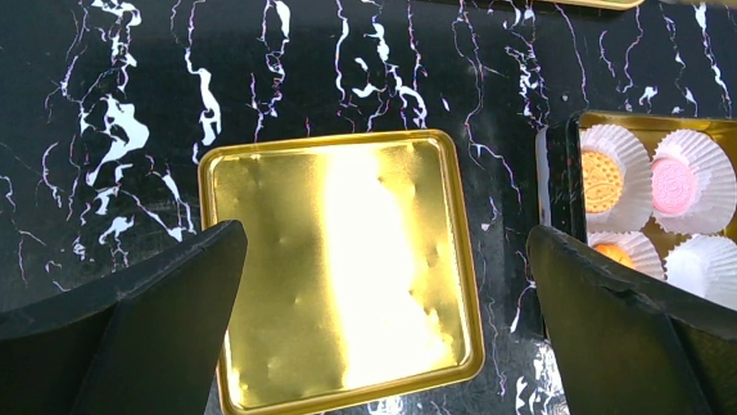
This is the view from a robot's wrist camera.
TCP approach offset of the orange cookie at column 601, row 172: 16.7 centimeters
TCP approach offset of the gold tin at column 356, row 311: 6.7 centimeters
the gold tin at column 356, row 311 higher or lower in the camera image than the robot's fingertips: lower
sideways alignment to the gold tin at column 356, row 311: 2.4 centimeters to the left
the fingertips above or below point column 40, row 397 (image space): above
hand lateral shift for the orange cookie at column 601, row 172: 16.0 centimeters to the right
